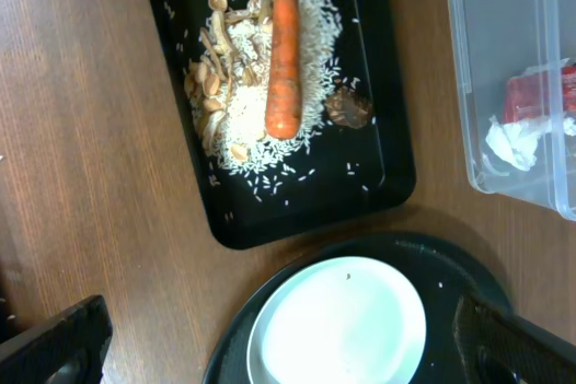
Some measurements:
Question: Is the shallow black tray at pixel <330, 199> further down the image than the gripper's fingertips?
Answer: No

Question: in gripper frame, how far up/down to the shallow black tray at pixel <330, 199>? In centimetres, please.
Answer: Down by 8.9 cm

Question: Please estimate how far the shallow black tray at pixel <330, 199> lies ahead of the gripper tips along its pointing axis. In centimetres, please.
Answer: 23.3 cm

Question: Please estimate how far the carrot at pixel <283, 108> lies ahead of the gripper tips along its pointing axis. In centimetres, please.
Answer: 20.8 cm

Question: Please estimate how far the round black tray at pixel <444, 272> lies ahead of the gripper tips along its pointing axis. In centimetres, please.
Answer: 23.4 cm

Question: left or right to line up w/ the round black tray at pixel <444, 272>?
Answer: Right

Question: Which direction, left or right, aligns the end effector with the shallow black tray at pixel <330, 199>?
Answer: Right

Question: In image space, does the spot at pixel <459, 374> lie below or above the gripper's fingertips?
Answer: Below

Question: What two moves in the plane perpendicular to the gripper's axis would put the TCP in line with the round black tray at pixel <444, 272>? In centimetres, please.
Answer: Right by 17.1 cm, down by 17.9 cm

